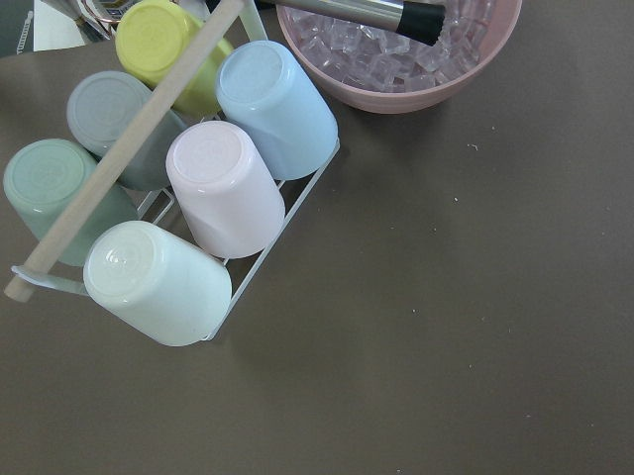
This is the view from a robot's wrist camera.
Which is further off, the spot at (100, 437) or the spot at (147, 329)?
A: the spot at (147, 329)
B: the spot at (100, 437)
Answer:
B: the spot at (100, 437)
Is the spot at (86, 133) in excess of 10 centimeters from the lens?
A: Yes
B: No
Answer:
A: Yes
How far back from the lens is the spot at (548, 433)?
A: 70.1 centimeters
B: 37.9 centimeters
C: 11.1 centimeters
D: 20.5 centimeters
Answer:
B: 37.9 centimeters
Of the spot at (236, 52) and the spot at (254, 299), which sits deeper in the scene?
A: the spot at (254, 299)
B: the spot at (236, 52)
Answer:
A: the spot at (254, 299)
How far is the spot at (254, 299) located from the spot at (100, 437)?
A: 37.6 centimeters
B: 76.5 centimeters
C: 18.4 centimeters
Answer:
C: 18.4 centimeters
